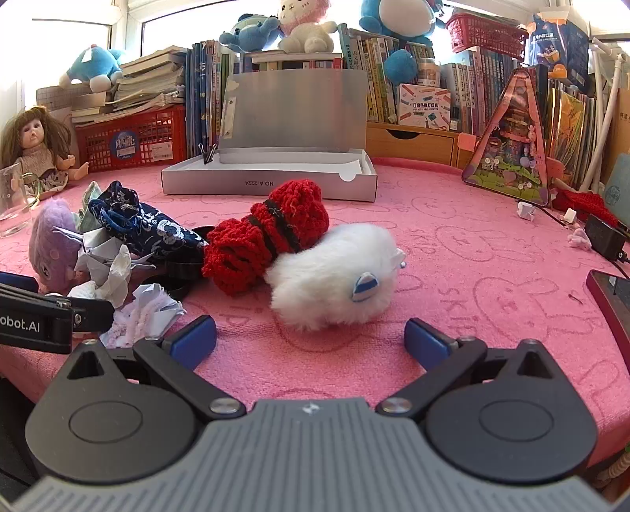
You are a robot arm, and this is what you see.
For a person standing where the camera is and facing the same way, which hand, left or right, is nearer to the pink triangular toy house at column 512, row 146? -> Right
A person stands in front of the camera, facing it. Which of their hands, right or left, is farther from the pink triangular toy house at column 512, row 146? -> Right
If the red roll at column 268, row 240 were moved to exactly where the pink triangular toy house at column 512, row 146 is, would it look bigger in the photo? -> No
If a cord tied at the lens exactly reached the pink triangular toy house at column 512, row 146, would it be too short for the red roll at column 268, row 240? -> No
